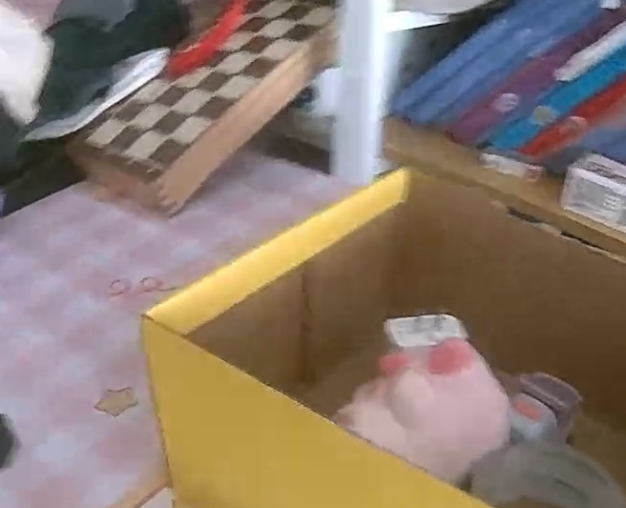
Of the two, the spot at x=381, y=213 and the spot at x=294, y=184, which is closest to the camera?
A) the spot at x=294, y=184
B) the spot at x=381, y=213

B

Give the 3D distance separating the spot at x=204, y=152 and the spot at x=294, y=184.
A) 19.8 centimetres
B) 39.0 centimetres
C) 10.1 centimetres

C

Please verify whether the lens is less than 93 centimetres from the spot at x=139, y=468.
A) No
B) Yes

B

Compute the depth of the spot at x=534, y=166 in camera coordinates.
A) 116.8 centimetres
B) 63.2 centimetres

B

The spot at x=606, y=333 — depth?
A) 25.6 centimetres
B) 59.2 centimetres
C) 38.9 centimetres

C

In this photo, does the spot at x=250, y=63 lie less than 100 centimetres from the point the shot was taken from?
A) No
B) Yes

B

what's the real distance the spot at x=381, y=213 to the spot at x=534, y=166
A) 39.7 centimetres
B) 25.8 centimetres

B

